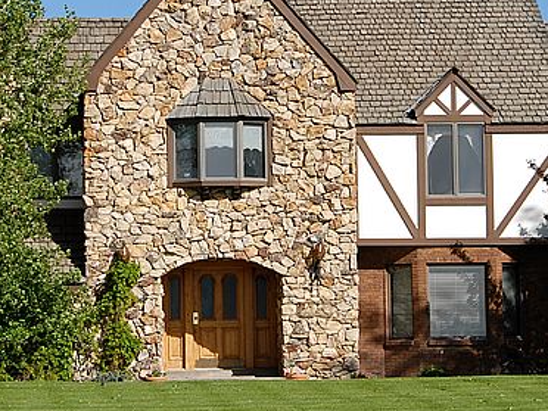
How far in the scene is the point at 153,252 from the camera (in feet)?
89.0

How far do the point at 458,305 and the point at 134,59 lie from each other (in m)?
8.15

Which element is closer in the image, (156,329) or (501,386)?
(501,386)

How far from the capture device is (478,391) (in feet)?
70.1

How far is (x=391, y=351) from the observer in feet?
94.2

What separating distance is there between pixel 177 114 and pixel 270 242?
3.03 meters

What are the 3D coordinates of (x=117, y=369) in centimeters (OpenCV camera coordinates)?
(-294, 306, 2667)

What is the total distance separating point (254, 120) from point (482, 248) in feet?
17.7

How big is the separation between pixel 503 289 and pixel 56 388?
998cm

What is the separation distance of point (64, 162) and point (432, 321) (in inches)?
319

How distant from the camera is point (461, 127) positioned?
28541 mm

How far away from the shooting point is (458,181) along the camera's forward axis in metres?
28.5

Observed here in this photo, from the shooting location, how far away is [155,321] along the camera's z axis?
27032mm

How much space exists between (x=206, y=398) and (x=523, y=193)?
10.0 meters

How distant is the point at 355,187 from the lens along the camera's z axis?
90.4ft

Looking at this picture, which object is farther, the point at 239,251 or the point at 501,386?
the point at 239,251

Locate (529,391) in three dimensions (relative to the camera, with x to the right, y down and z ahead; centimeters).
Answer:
(380, 276, 2138)

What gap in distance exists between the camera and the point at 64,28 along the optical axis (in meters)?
26.2

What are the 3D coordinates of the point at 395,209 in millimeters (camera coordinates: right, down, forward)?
(2403, 86, 28309)

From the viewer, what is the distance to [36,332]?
2549 cm
